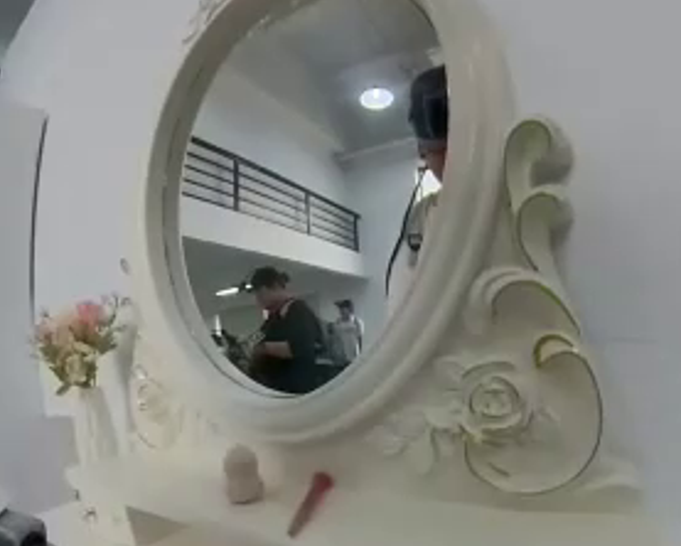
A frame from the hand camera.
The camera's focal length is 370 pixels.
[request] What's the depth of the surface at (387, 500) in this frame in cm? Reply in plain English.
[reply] Depth: 30.5 centimetres.
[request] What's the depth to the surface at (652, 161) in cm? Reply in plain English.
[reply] Approximately 24.4 centimetres.
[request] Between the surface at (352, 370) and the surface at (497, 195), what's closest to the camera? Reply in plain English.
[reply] The surface at (497, 195) is closer.
